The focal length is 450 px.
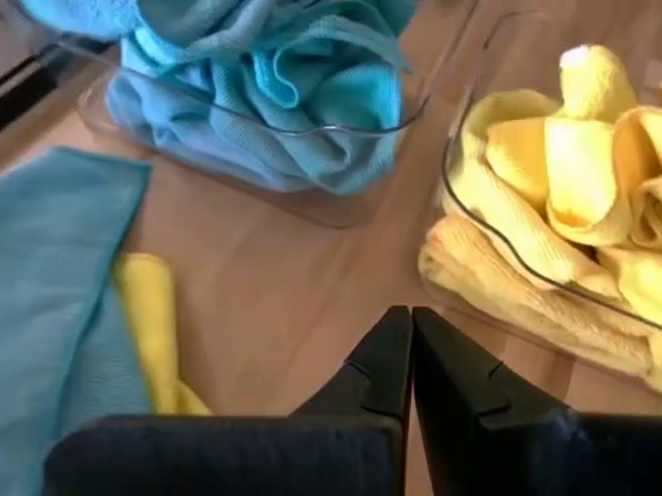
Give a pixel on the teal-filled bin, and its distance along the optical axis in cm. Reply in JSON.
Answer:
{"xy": [275, 95], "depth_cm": 24.9}

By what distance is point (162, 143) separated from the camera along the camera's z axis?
12.36 inches

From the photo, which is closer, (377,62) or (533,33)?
(377,62)

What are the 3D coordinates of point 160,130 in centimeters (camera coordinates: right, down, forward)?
(-11.3, -7.9, 31.2)

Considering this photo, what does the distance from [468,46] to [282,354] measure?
1.061ft

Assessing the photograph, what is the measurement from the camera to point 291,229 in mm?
300

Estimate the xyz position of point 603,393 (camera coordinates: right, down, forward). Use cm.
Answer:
(16.7, 8.9, 25.6)

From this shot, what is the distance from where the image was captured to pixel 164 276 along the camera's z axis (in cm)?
26.7

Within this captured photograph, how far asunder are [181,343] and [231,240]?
71 mm

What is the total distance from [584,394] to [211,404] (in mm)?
218

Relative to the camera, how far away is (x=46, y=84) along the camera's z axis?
343 millimetres

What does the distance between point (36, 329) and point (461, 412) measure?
0.725ft

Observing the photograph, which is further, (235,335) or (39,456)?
(235,335)

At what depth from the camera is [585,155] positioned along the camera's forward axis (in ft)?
0.644

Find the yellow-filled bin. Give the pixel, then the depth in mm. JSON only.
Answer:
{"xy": [619, 236], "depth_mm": 192}

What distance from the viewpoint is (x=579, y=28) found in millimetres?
425

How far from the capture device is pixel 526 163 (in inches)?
8.58

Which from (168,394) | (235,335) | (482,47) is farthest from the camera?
(482,47)

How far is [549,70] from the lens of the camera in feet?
1.286
